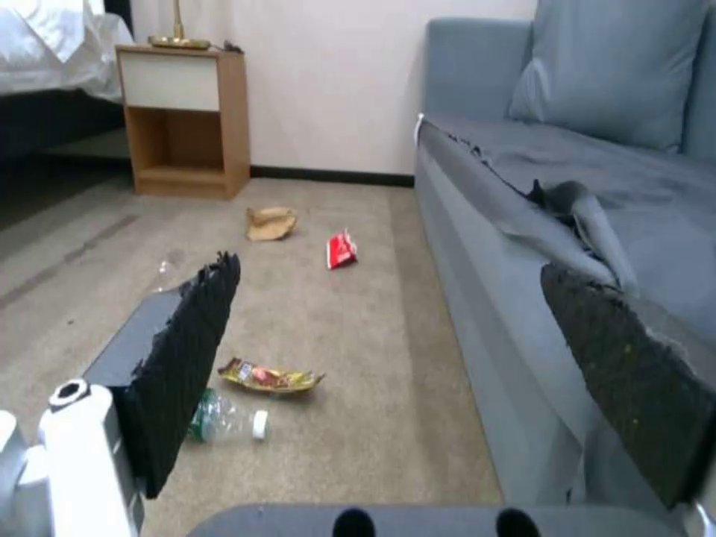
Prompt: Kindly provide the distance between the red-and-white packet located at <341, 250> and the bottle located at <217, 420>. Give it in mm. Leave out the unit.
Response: 599

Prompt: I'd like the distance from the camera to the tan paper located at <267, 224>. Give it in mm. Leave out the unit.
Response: 1255

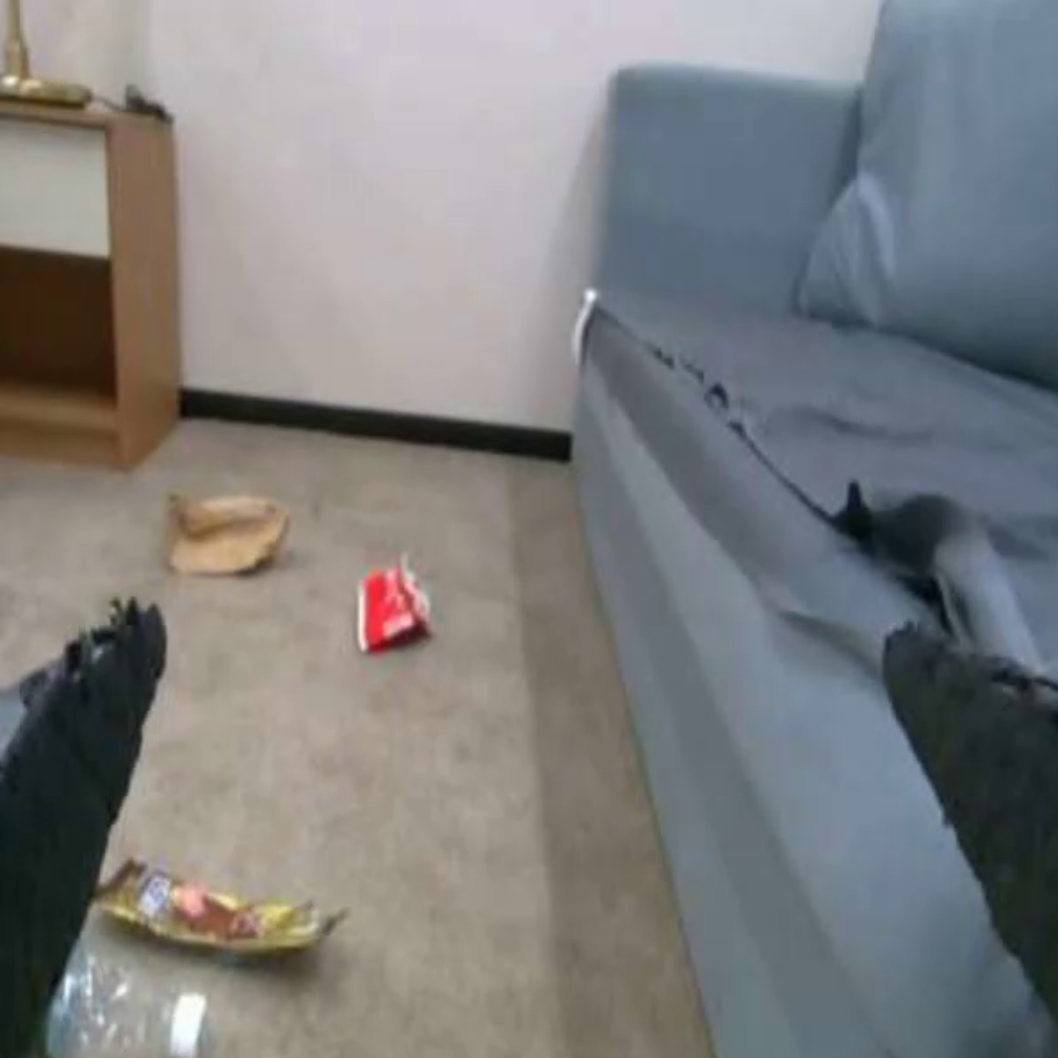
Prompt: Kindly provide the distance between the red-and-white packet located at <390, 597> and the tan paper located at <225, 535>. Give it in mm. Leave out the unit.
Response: 272

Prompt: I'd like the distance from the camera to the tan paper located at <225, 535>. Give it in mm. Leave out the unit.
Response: 1256

